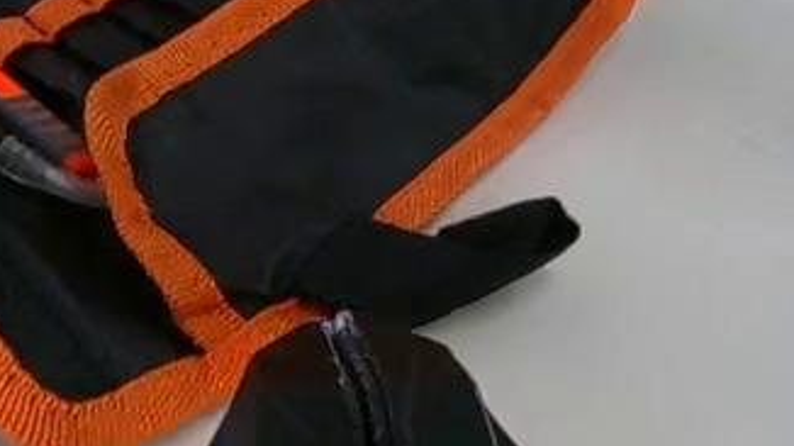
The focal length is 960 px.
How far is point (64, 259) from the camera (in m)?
0.17
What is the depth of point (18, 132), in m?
0.18
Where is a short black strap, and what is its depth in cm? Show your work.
Location: (383, 269)
Endpoints: (266, 286), (561, 252)
Apparent size = √((561 - 266)² + (286 - 252)²) = 297 px
Actual size ≈ 5.6 cm
Depth = focal length × actual size / apparent size = 960 × 5.6 / 297 = 18.1 cm
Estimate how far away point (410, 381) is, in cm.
8.0
